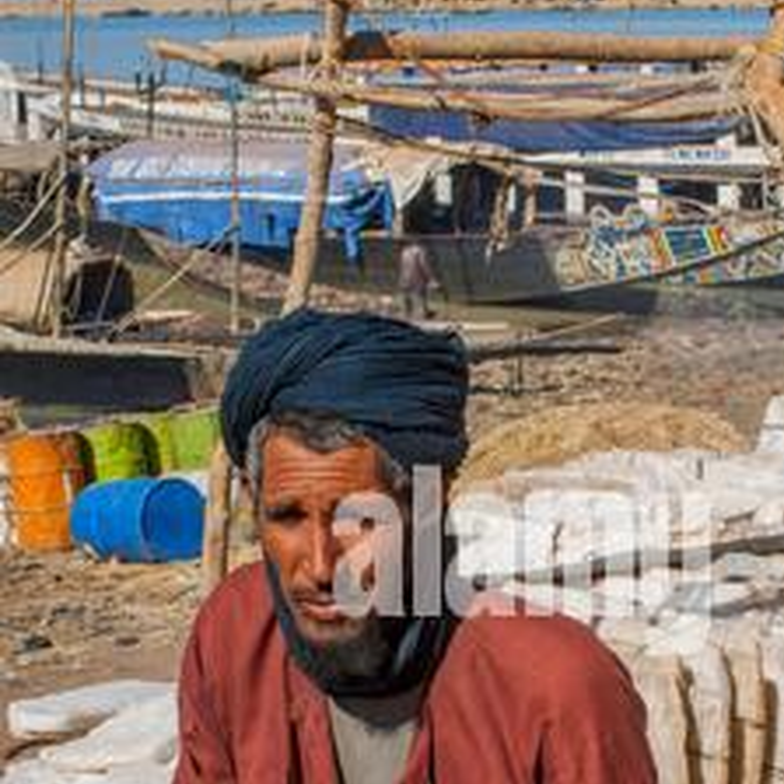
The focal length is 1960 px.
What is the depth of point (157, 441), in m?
12.27
